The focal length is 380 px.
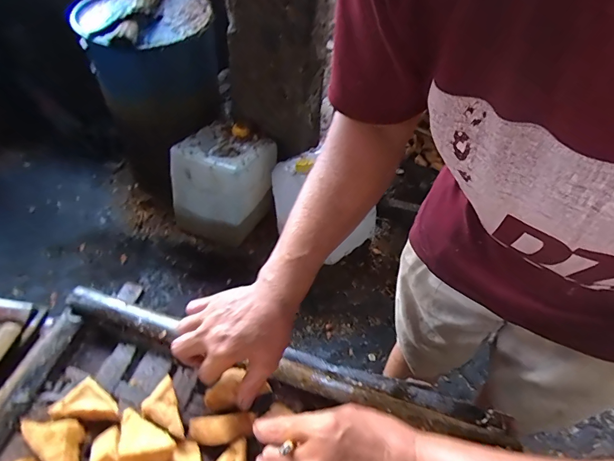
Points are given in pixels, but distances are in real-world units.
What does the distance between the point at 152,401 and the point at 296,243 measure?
0.234 meters

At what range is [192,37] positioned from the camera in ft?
3.389

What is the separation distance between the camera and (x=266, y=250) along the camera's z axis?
1.209 metres

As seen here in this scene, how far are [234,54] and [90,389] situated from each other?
0.968 metres

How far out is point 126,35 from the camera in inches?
37.43

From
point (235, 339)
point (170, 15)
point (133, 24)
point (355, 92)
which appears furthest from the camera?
point (170, 15)

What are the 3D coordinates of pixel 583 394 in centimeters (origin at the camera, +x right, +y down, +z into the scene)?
(37.5, 22.2, 51.8)

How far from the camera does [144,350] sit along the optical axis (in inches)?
19.12

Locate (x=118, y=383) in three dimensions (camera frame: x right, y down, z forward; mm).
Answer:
(-226, 184, 444)

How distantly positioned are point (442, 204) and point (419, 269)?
0.385 feet

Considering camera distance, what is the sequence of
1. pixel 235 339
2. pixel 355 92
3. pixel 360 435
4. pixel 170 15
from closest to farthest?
pixel 360 435 < pixel 355 92 < pixel 235 339 < pixel 170 15

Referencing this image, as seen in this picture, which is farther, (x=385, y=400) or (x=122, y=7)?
(x=122, y=7)

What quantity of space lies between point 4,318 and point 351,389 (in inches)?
20.96

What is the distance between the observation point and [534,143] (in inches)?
9.32

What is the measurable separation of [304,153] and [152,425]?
0.970m

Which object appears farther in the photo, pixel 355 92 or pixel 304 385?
pixel 304 385

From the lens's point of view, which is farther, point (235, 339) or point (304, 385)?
point (304, 385)

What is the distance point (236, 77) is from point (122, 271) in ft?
2.285

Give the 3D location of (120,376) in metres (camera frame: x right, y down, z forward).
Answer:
(-0.227, 0.178, 0.450)

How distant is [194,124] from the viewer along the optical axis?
1511 millimetres

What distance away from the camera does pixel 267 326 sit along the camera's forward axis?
389 mm

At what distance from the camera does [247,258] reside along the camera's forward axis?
1.170 m

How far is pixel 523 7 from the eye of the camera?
18.7cm
